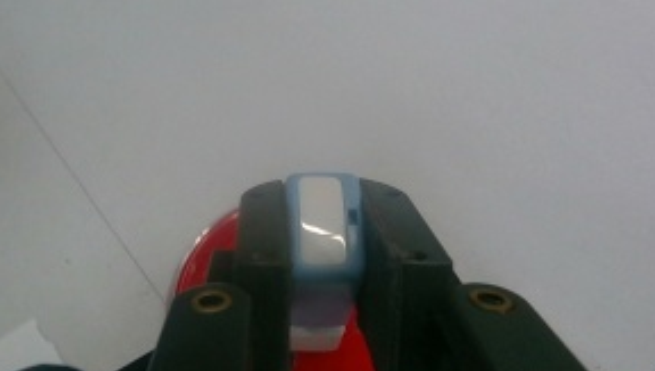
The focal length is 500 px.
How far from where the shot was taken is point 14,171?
18.3cm

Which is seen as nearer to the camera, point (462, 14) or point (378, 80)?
point (378, 80)

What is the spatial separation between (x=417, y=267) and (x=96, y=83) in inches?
7.56

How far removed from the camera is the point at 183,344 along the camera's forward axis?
5.9 centimetres

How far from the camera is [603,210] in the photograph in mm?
187

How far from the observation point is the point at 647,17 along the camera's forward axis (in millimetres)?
258

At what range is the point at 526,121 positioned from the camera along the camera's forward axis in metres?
0.212

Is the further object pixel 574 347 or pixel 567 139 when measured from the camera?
pixel 567 139

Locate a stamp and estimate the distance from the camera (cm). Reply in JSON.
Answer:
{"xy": [319, 235], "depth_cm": 9.0}

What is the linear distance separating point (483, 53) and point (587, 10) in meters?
0.067

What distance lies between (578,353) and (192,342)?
0.445 feet

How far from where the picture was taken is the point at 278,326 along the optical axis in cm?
7.6

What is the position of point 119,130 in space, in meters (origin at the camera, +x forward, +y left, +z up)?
(0.199, 0.087, 0.023)

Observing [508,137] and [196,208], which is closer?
[196,208]

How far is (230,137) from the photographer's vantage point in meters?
0.199

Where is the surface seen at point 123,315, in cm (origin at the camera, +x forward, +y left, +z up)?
(15.2, 6.5, -4.2)

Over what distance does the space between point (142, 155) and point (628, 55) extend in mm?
221

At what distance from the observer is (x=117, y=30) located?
0.780ft
